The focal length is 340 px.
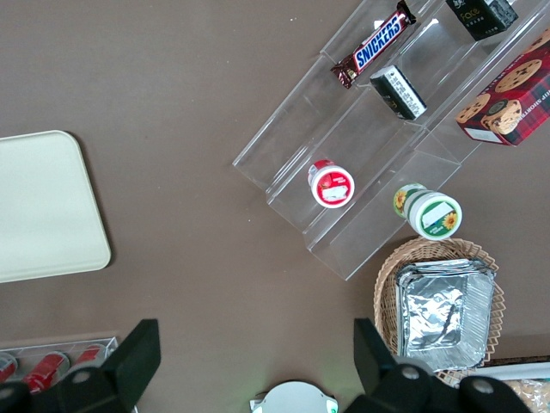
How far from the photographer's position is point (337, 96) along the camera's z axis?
1.830ft

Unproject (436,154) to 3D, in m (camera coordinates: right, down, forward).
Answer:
(0.239, -0.076, 0.525)

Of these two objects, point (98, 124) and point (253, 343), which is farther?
point (253, 343)

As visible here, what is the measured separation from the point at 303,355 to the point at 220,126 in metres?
0.480

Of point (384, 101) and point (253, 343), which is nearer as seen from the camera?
point (384, 101)

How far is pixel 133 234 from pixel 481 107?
572 millimetres

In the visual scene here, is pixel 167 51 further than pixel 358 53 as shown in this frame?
Yes

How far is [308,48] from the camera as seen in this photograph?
0.535 m

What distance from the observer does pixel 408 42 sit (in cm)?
49.0

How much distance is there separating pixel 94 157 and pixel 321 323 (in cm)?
51.4

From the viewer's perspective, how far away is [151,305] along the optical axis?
652 mm

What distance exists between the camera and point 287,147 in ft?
1.895

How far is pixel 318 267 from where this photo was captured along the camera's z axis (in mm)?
643

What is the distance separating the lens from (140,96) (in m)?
0.546

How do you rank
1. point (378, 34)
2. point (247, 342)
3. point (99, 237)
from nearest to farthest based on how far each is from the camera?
point (378, 34), point (99, 237), point (247, 342)

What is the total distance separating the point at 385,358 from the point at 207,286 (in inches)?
22.42

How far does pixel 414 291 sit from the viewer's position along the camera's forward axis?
58.4 centimetres

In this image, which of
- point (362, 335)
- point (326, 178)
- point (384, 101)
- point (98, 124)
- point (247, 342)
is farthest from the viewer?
point (247, 342)

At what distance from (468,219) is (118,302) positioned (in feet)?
2.190

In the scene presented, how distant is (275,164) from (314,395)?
48.8 cm

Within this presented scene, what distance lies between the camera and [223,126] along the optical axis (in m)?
0.564

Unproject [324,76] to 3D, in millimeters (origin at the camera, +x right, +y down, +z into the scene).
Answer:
(70, -204, 545)

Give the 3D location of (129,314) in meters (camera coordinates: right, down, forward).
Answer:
(-0.290, 0.212, 0.658)
